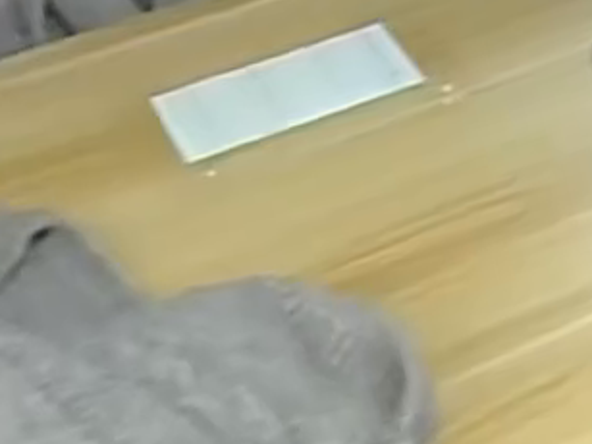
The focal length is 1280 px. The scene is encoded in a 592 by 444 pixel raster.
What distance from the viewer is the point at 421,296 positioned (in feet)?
2.664

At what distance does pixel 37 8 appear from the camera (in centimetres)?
109.6

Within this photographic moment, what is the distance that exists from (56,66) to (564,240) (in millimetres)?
394

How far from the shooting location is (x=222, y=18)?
98.0cm

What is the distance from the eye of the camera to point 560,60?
932 millimetres

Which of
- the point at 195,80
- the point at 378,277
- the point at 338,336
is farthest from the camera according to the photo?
the point at 195,80

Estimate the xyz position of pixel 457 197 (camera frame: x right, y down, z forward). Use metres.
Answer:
(0.112, -0.017, 0.883)

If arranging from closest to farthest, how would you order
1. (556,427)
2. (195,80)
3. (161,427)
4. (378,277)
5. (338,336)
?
1. (161,427)
2. (338,336)
3. (556,427)
4. (378,277)
5. (195,80)

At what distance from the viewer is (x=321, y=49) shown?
93.5cm

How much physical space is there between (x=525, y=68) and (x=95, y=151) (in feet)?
1.041

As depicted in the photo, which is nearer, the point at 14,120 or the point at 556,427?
the point at 556,427

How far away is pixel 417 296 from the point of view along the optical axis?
0.812 m

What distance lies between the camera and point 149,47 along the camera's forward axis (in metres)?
0.963

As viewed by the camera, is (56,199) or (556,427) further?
(56,199)

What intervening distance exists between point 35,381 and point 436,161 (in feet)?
1.300

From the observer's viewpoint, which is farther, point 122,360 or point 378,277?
point 378,277

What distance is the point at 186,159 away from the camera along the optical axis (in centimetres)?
89.9

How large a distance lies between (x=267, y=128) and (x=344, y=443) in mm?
327

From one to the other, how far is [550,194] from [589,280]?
0.077 m

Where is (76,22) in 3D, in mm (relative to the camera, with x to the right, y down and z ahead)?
(-190, -172, 1108)

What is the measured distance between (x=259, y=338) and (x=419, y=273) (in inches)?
7.99

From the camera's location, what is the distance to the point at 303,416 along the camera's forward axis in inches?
24.72

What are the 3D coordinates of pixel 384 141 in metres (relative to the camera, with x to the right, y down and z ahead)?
(0.063, -0.057, 0.909)
